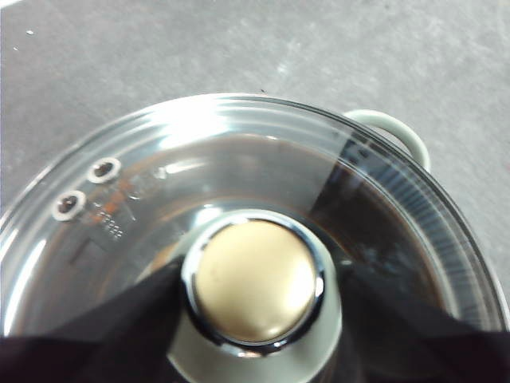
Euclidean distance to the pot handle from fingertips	0.16 meters.
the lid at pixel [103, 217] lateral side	Left.
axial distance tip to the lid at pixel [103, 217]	0.07 meters.
